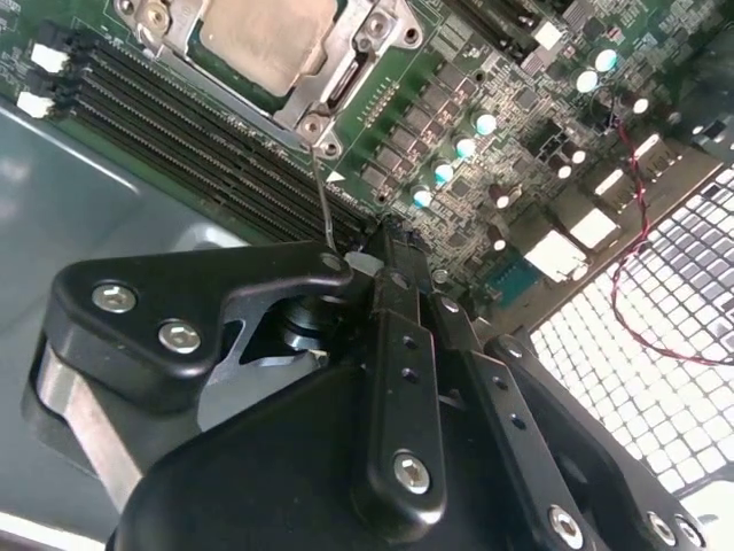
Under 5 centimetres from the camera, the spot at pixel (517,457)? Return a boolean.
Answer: false
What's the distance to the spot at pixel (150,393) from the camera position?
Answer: ~6.6 centimetres
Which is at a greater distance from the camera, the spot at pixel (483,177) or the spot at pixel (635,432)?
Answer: the spot at pixel (483,177)
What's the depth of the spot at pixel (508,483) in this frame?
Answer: ~6.9 centimetres
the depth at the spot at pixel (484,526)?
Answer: ~6.6 centimetres
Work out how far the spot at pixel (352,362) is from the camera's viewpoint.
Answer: ~9.8 centimetres
